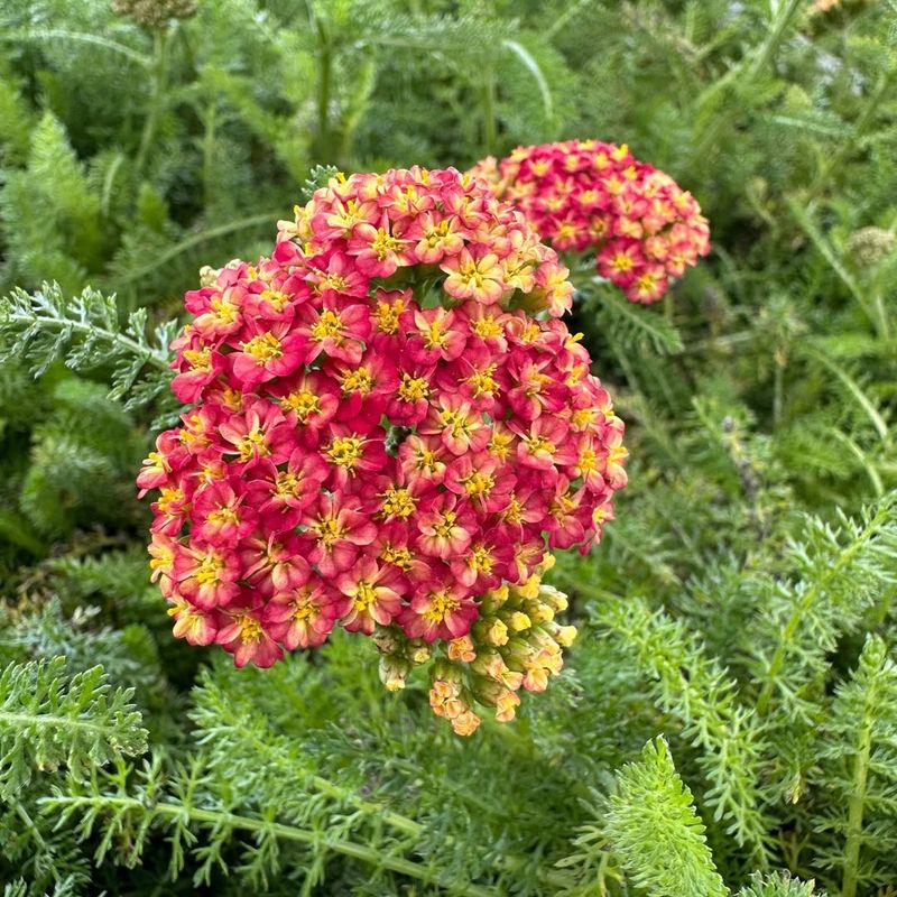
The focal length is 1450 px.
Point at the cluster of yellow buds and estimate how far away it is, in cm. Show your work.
Pixel: (487, 654)
Opposite edges: (390, 690), (565, 609)
Size in pixels = √((565 - 390)² + (690 - 609)²) = 193 px
Actual size ≈ 2.3 cm
Depth = focal length × actual size / size in pixels = 1450 × 2.3 / 193 = 17.3 cm
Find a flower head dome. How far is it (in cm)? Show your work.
Pixel: (380, 428)
Opposite edges: (232, 653), (519, 213)
Size in pixels = √((519 - 232)² + (653 - 213)²) = 525 px
Actual size ≈ 6.1 cm
Depth = focal length × actual size / size in pixels = 1450 × 6.1 / 525 = 16.8 cm
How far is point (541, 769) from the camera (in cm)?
20.3
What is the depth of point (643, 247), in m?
0.229
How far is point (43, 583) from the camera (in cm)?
24.7
